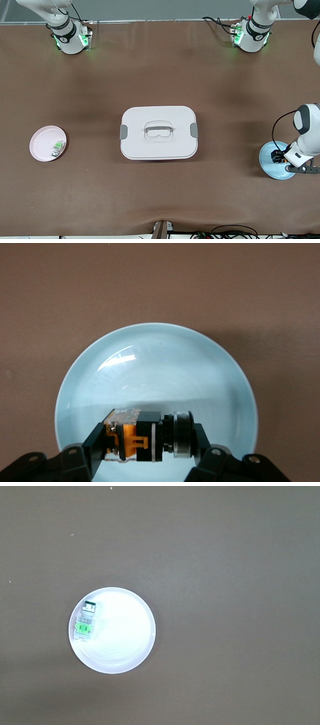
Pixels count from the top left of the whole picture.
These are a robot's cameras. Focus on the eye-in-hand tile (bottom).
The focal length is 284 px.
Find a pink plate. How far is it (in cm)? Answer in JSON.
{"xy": [121, 649], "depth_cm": 61.6}
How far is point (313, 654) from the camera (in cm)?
62.8
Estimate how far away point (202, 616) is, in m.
0.616
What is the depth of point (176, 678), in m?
0.625
